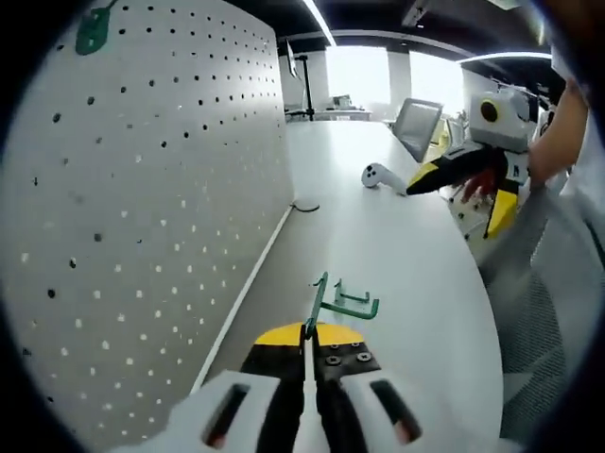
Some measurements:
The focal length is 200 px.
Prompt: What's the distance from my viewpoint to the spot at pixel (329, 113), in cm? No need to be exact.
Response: Maybe 292 centimeters.

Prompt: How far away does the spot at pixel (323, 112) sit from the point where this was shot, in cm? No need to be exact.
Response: The depth is 293 centimeters.

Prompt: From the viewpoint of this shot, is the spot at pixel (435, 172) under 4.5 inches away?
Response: Nope

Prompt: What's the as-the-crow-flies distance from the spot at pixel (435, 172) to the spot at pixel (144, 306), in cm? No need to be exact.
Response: Looks like 29 centimeters.

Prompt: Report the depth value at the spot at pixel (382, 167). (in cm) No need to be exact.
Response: Its depth is about 44 centimeters.

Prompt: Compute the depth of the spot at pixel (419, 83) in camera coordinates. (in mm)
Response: Close to 3541 millimeters.

